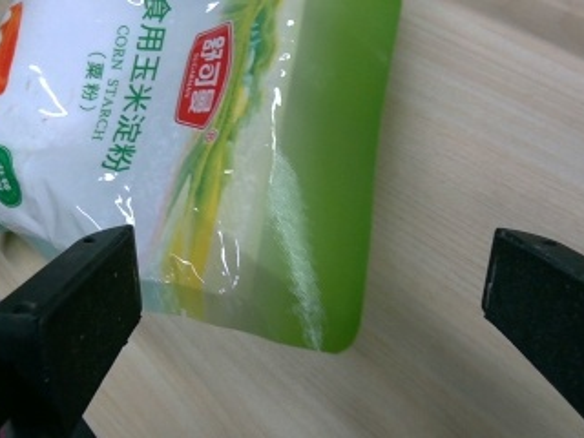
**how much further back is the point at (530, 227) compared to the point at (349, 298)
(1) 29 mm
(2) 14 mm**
1

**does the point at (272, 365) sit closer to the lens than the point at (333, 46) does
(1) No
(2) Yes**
1

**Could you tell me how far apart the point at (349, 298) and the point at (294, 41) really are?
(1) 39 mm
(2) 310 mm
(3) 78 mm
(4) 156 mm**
3

